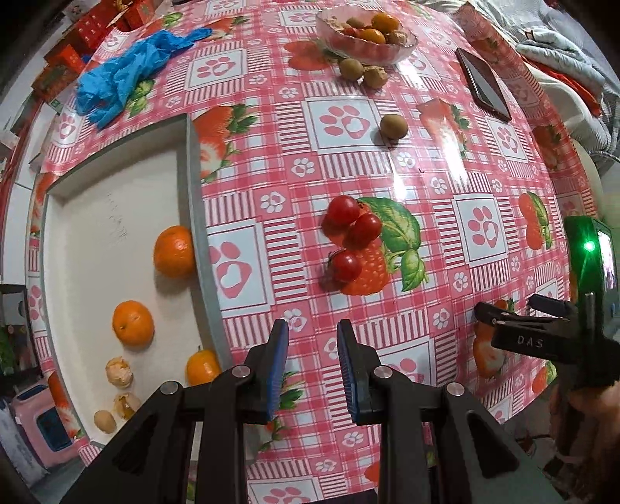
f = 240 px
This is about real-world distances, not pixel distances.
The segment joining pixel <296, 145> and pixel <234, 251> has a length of 107 mm.
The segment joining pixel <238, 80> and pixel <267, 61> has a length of 46 mm.
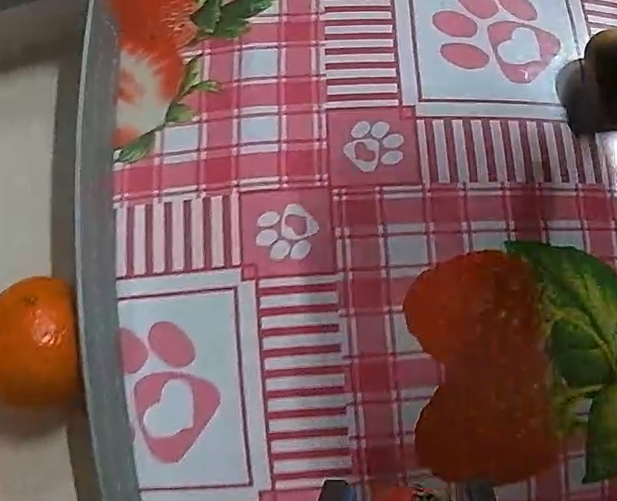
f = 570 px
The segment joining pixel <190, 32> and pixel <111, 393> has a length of 128 mm.
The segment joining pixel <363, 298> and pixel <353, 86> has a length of 73 mm.
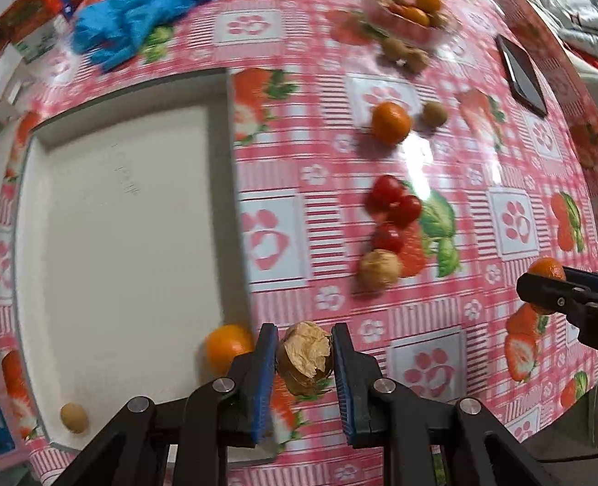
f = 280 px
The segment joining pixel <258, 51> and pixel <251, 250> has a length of 199 mm.
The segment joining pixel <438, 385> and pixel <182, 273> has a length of 222 mm.
